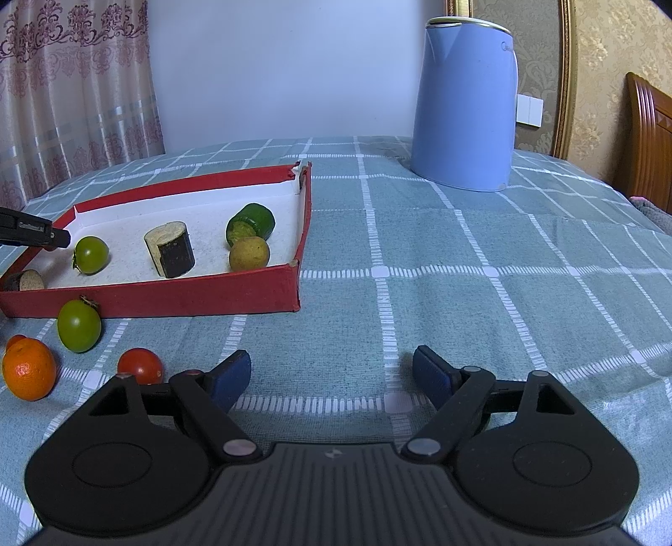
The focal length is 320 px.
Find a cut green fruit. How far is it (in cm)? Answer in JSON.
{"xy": [255, 216], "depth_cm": 23.3}
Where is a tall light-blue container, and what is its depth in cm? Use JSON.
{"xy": [465, 112], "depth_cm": 31.4}
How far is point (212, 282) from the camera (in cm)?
17.0
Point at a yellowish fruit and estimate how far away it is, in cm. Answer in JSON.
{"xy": [250, 253], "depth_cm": 20.0}
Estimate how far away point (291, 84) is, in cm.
94.5
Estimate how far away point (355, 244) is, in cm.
25.5
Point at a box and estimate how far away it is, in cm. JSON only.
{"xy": [129, 289], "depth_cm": 16.7}
